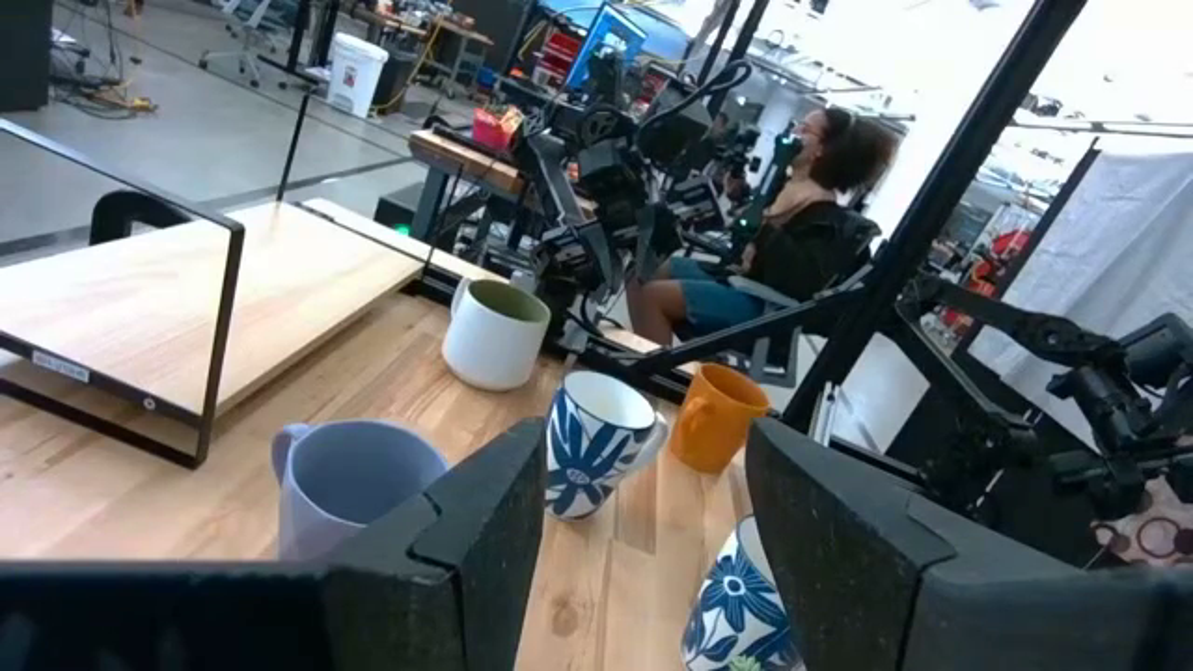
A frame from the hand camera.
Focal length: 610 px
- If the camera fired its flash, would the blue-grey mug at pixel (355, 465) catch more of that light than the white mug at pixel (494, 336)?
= yes
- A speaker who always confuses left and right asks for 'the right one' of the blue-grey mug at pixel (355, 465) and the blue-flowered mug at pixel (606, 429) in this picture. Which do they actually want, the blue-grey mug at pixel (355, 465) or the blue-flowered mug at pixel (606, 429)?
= the blue-grey mug
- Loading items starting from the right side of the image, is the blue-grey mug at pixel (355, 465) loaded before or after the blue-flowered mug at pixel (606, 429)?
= after
